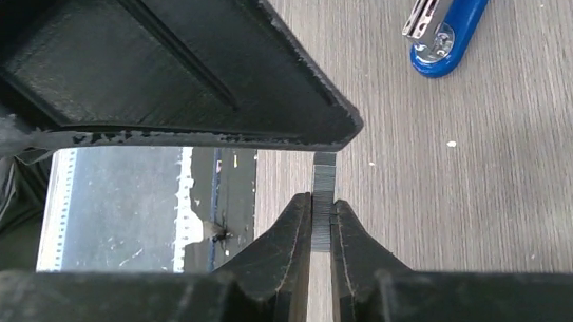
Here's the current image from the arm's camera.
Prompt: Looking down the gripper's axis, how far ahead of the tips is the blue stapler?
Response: 15.8 cm

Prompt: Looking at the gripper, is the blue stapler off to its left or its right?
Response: right

